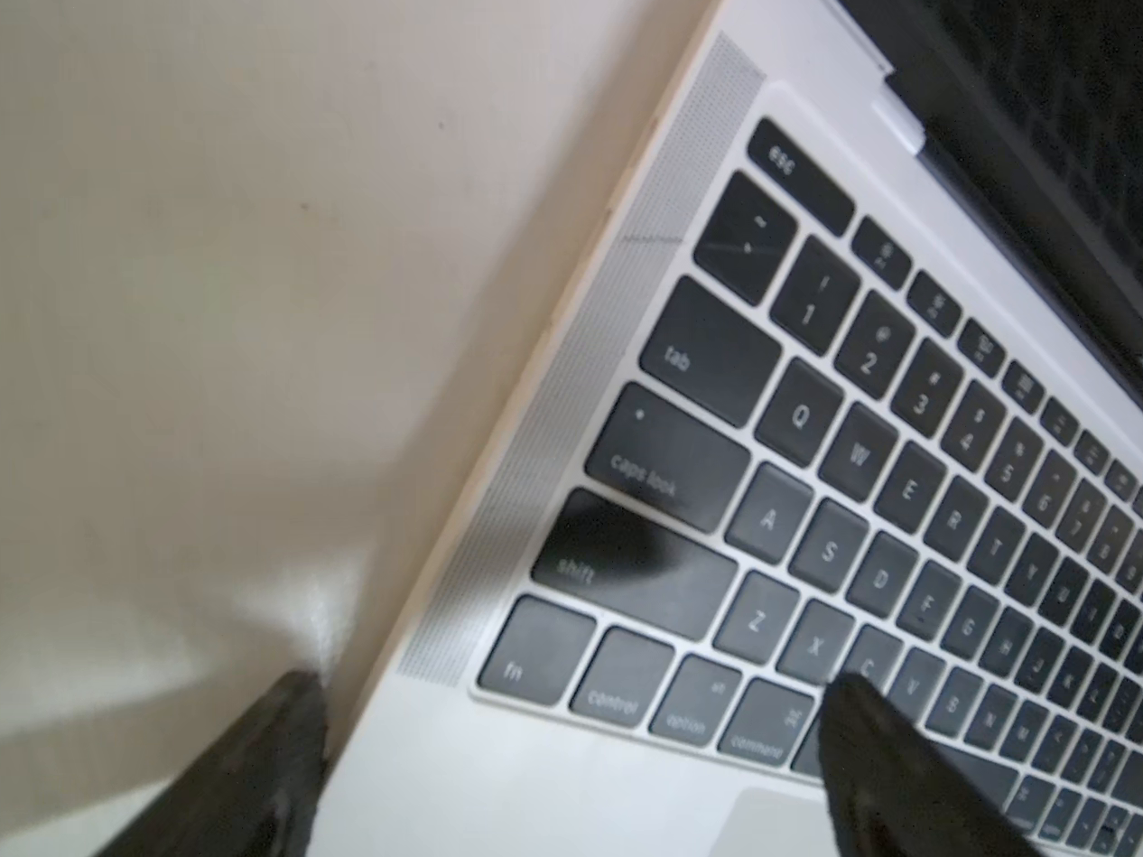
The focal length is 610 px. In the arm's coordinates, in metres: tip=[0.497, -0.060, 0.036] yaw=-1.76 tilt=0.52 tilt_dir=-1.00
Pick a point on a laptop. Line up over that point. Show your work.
Laptop: at (900, 429)
Spot straight below the gripper: (553, 664)
Offset right in the image ≈ 0.077 m
Offset up in the image ≈ 0.033 m
Image right, in the arm's axes = (cos(yaw), sin(yaw)) = (cos(-1.76), sin(-1.76)) = (-0.188, -0.982)
Image up, in the arm's axes = (-sin(yaw), cos(yaw)) = (0.982, -0.188)
Move = offset right · image right + offset up · image up = 0.077 · (-0.188, -0.982) + 0.033 · (0.982, -0.188) = (0.018, -0.082) m
Goal = tip + move = (0.497, -0.060) + (0.018, -0.082) = (0.515, -0.142) m
Distance to move = √(0.018² + (-0.082)²) = 0.084 m
Lined up already (within 0.02 m)? 0.084 ≥ 0.02, so no
